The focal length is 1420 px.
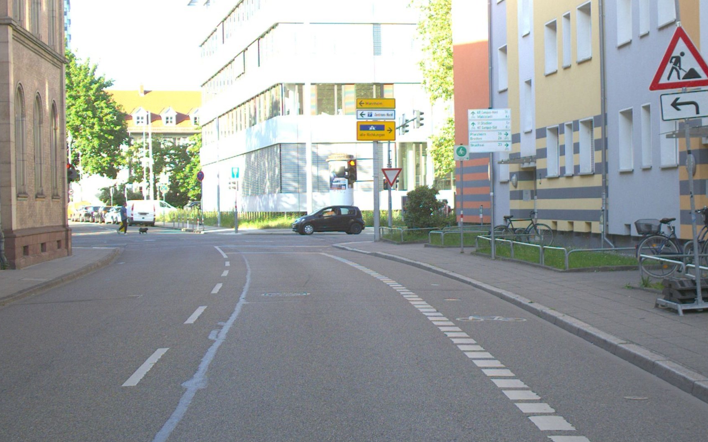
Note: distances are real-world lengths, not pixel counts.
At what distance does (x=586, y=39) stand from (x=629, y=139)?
14.8 ft

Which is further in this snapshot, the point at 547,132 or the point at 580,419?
the point at 547,132

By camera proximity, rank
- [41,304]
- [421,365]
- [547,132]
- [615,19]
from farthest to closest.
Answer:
[547,132] > [615,19] > [41,304] > [421,365]

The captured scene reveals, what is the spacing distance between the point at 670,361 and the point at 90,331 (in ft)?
24.4

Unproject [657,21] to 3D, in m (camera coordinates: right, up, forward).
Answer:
(6.35, 4.15, 29.76)

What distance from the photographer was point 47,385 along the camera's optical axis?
38.8 feet

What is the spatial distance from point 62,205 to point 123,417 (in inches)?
1230

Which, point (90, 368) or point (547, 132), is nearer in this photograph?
point (90, 368)

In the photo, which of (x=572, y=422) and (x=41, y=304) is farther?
(x=41, y=304)

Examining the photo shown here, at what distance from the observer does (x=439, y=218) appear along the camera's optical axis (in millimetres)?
50785

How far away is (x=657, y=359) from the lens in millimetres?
12799

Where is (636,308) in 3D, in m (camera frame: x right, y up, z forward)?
(3.55, -1.09, 17.87)

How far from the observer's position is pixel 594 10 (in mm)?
35163

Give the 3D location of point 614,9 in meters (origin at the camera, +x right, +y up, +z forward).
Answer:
(6.05, 4.87, 32.89)

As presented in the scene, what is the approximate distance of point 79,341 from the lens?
51.5 feet

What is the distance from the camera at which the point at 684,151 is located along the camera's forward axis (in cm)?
2837

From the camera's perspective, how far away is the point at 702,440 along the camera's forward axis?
895 centimetres

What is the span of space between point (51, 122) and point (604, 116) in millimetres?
15372

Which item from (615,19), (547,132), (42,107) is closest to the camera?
(615,19)

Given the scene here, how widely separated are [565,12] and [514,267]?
1070 cm

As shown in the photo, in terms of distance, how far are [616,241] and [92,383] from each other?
69.0ft

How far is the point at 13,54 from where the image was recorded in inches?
1343

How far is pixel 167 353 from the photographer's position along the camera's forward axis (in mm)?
13864
